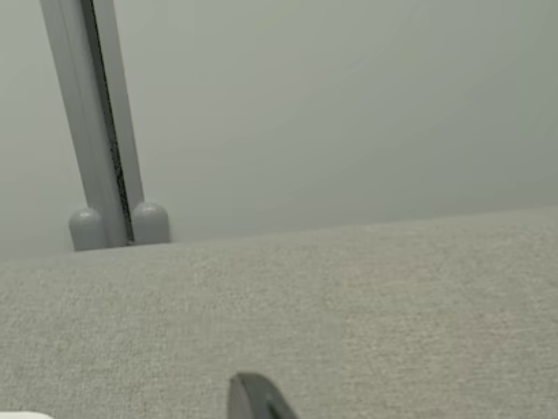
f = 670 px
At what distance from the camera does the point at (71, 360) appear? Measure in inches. about 11.7 in
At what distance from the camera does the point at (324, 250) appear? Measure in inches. about 15.3 in
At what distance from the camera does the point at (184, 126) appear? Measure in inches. about 27.8 in
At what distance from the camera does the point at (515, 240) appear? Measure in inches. about 15.4 in
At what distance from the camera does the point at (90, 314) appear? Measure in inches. about 13.1 in
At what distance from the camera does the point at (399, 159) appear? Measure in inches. about 29.4 in
